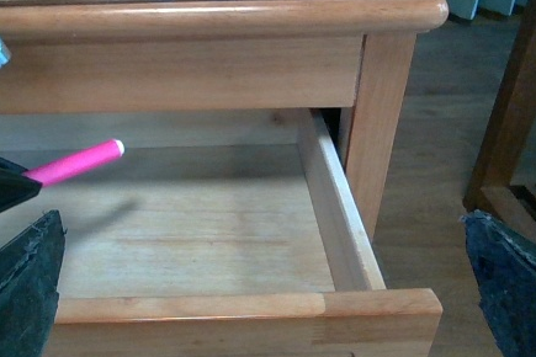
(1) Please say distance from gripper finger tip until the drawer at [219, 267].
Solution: 304 millimeters
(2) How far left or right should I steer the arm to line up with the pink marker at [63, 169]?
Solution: 117 millimeters left
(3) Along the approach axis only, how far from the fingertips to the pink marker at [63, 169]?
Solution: 204 millimeters
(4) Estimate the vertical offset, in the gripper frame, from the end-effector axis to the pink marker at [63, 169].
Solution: 137 millimeters down
